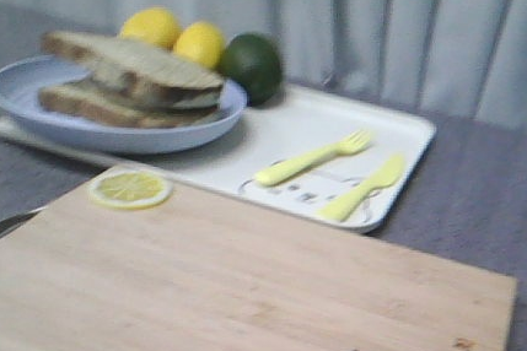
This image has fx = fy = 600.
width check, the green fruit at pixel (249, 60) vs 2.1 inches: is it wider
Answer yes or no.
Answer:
Yes.
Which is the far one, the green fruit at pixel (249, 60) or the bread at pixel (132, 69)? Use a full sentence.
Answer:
Comparing the bread at pixel (132, 69) and the green fruit at pixel (249, 60), the more distant object is the green fruit.
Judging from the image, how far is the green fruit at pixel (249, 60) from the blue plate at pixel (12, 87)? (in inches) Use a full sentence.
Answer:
The segment joining the green fruit at pixel (249, 60) and the blue plate at pixel (12, 87) has a length of 9.1 inches.
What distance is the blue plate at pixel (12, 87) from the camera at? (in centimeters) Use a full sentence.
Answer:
The estimated depth of the blue plate at pixel (12, 87) from the camera is 56.4 centimeters.
